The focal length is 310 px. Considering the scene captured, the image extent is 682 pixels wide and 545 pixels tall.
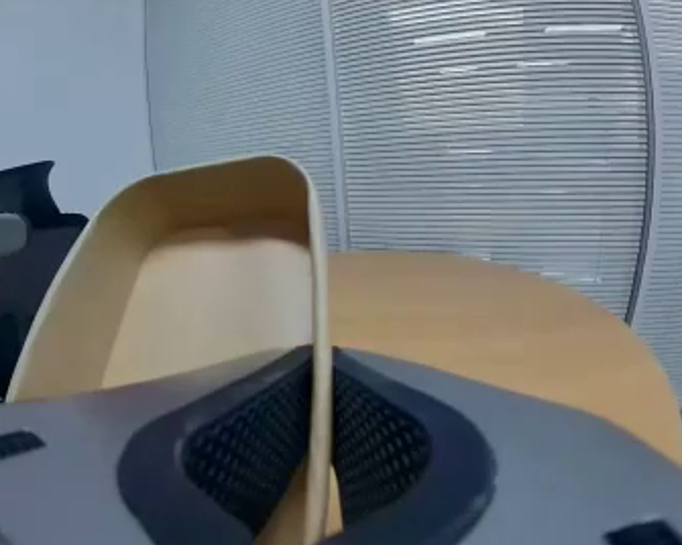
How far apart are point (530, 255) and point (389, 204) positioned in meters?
0.518

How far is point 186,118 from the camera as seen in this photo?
1.246m

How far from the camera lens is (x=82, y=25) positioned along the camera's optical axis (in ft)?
3.182

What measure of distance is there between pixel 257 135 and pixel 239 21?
1.702ft

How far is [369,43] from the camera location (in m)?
0.861

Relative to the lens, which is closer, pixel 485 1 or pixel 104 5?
pixel 485 1

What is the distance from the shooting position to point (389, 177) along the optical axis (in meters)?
1.032

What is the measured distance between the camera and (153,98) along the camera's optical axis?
127.1 cm

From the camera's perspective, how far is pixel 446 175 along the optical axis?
0.962 meters

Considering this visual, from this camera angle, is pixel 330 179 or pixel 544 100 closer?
pixel 544 100

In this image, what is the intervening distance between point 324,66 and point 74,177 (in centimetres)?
132.2

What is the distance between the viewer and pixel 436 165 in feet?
3.147

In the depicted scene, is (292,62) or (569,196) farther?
(292,62)

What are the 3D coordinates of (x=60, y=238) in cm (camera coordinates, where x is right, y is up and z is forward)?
(-73.0, 4.9, 63.1)

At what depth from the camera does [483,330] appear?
1.792ft

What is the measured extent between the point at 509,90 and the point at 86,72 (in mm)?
1939

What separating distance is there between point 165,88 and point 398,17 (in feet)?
3.868

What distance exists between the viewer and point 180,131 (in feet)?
4.206

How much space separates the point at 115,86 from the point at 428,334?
182.8 centimetres

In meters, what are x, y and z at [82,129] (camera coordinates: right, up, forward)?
(-1.304, 0.650, 1.134)

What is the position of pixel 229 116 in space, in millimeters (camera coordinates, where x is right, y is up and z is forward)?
(-491, 660, 1163)
